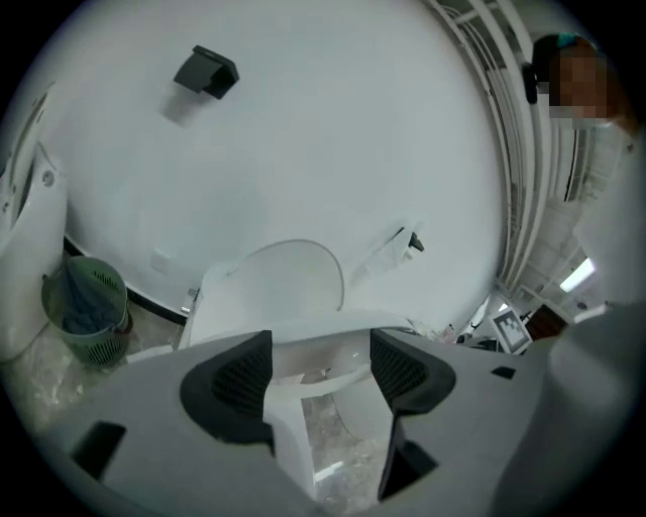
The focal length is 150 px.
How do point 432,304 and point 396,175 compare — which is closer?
point 396,175

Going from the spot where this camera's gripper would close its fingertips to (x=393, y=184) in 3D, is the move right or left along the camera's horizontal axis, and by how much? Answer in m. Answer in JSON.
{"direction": "right", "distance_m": 0.323}

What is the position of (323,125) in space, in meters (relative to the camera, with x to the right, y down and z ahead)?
(0.001, -0.478, 0.453)

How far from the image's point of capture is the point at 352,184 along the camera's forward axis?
591 mm

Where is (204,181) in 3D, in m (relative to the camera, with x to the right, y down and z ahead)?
(-0.415, -0.265, 0.420)

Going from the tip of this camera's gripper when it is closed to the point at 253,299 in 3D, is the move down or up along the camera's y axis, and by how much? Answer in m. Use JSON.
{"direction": "down", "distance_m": 0.035}

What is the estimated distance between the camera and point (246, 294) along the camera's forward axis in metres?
0.286

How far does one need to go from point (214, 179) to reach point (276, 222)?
277 millimetres

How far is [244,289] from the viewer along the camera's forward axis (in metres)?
0.282

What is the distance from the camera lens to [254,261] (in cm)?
27.6

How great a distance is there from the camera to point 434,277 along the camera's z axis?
115.2 centimetres

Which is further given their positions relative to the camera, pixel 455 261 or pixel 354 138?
pixel 455 261

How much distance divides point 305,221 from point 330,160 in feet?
0.857

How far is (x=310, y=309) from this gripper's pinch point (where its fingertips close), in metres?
0.270

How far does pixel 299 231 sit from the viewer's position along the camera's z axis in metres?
0.620

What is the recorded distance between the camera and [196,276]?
1.791ft

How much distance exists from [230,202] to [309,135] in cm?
37.1

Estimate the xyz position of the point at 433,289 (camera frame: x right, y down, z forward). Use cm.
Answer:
(104.6, 30.8, 124.6)

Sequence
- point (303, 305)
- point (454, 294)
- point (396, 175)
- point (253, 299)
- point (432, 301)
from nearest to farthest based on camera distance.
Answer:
1. point (253, 299)
2. point (303, 305)
3. point (396, 175)
4. point (432, 301)
5. point (454, 294)

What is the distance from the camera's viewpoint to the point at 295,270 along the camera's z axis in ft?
1.045

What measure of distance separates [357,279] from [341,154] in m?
0.628

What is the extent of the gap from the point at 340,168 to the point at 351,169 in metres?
0.049

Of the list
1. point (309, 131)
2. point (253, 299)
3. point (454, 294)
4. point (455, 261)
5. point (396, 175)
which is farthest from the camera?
point (454, 294)

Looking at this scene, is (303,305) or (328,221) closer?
(303,305)

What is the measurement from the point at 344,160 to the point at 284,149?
0.233m

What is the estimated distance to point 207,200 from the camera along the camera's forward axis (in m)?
0.452

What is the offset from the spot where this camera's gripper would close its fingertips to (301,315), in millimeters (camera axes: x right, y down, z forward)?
(-62, 91, 249)
